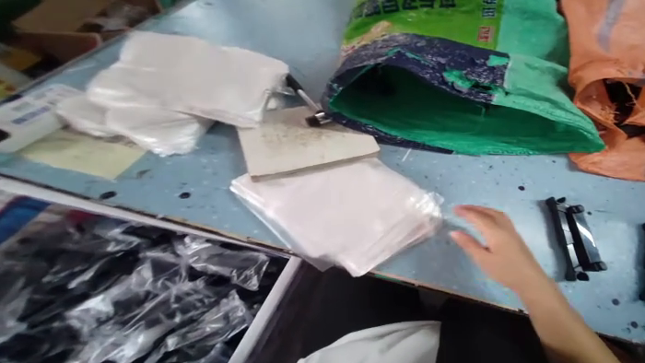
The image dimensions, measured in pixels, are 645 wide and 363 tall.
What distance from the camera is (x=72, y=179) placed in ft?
1.812

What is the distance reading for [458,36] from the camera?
0.485m

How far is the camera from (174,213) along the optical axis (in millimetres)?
517

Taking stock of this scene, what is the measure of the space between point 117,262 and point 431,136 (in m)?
0.796

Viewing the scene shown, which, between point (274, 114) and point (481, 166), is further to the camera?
point (274, 114)

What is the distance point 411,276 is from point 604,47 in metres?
0.636

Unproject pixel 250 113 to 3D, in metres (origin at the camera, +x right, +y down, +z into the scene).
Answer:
(-0.100, -0.139, 0.510)

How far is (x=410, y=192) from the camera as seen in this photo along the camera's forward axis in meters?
0.437

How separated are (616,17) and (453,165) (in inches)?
19.08

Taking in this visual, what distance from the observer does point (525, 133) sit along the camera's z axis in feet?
1.547

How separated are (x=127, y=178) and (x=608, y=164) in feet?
2.633

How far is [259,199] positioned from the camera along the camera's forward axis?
1.576 ft

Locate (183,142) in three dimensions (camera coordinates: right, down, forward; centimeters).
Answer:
(-19.4, -8.0, 54.7)

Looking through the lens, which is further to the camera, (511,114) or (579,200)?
(511,114)

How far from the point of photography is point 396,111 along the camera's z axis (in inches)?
20.86

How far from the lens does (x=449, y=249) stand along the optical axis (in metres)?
0.418

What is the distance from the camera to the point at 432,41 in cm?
38.2

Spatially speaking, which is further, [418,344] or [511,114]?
[511,114]

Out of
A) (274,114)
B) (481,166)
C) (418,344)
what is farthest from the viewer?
(274,114)

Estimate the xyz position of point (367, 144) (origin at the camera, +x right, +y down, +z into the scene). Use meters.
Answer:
(0.072, -0.080, 0.481)

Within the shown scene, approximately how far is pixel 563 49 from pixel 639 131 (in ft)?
0.994

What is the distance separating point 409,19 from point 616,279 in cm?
72.1

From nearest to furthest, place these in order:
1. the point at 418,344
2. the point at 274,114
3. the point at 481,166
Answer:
the point at 418,344 → the point at 481,166 → the point at 274,114
